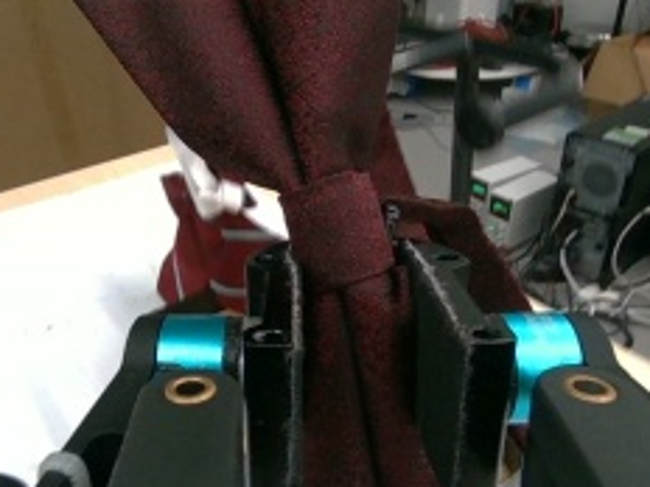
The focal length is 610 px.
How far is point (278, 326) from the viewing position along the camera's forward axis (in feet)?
0.28

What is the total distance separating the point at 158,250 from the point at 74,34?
1565mm

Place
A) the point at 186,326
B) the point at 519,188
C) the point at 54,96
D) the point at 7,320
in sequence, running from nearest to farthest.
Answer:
1. the point at 186,326
2. the point at 7,320
3. the point at 519,188
4. the point at 54,96

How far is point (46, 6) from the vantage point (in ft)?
5.54

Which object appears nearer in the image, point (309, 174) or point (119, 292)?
point (309, 174)

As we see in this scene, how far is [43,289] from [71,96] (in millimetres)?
1597

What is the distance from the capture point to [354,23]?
94 mm

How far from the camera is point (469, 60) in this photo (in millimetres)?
201

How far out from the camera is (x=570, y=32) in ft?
10.10

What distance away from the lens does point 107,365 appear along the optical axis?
0.35m

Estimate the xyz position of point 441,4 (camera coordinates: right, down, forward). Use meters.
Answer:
(0.557, -1.157, 3.033)

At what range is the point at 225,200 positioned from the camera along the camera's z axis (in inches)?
11.54

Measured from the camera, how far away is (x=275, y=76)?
95mm

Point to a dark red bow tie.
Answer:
[312,90]

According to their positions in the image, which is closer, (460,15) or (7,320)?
(7,320)

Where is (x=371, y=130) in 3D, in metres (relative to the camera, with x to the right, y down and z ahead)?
(0.008, -0.019, 0.105)

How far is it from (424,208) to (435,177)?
6.743 ft
